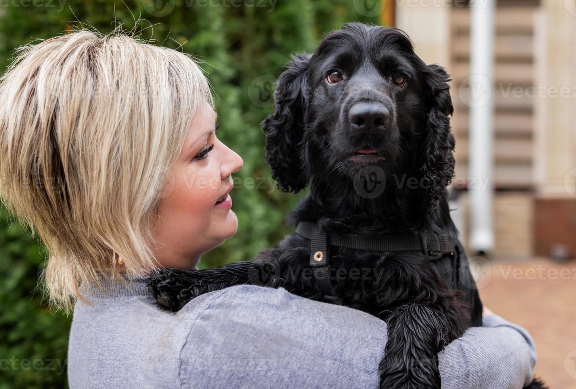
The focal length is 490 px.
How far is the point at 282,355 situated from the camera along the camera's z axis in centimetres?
120

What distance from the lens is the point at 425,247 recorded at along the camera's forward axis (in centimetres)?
175

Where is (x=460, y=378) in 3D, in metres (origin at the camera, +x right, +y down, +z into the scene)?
(0.46, 0.49, 1.31)

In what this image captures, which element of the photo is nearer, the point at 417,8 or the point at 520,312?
the point at 520,312

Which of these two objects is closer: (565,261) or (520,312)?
(520,312)

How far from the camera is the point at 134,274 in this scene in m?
1.44

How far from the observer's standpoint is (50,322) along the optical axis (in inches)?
92.6

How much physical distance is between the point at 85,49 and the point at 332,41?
33.9 inches

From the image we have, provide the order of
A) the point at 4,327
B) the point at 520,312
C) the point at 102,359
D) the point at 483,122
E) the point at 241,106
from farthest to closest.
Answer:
the point at 483,122 → the point at 520,312 → the point at 241,106 → the point at 4,327 → the point at 102,359

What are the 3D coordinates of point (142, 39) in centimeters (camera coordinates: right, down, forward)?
(-70, -75, 240)

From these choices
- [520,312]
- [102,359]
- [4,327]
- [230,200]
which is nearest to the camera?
[102,359]

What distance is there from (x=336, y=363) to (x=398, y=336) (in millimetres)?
314

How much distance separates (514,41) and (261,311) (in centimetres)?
652

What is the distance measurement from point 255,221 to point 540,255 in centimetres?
467

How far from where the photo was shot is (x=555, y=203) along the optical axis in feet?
20.4

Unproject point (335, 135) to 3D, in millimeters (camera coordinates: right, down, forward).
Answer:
(164, -205, 1726)

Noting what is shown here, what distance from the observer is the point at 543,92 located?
20.8 feet

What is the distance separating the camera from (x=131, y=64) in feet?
4.68

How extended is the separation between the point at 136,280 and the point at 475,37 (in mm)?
5731

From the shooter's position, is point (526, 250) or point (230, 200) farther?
point (526, 250)

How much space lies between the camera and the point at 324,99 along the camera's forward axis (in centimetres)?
185

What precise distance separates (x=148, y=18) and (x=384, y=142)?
146 cm

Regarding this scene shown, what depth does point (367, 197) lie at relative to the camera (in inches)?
71.6
